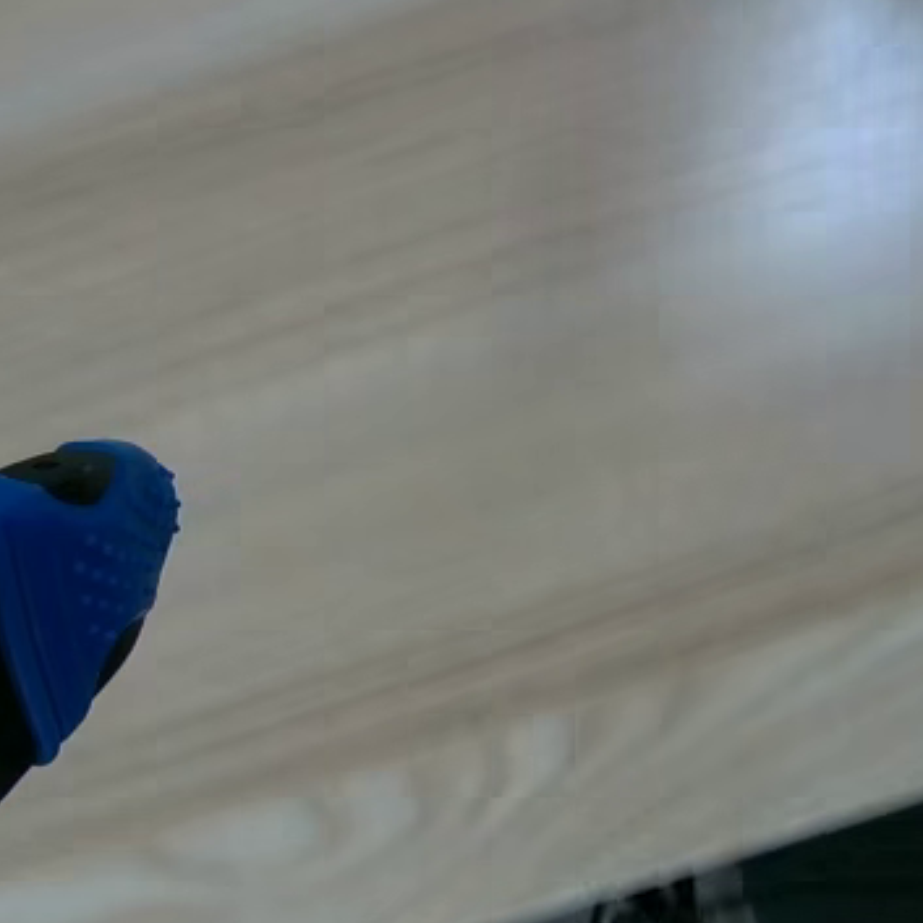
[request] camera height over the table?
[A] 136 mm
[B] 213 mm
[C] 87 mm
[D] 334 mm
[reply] [B]
